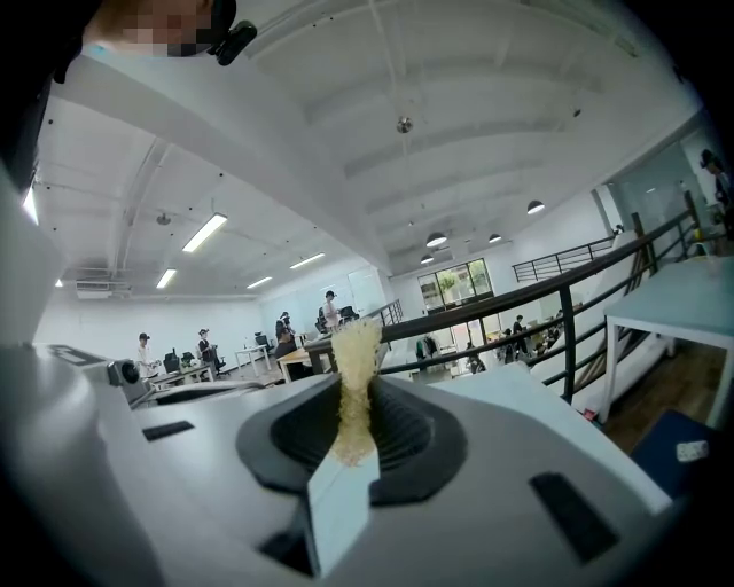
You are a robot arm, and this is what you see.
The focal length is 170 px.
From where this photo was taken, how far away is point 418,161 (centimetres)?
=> 289.1 centimetres
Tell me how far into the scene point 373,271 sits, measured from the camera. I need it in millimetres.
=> 5275 millimetres
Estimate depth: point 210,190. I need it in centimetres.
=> 208.4 centimetres
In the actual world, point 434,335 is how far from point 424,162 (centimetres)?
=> 565.2 centimetres
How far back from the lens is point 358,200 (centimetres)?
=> 378.4 centimetres
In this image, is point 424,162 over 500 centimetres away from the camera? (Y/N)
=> N
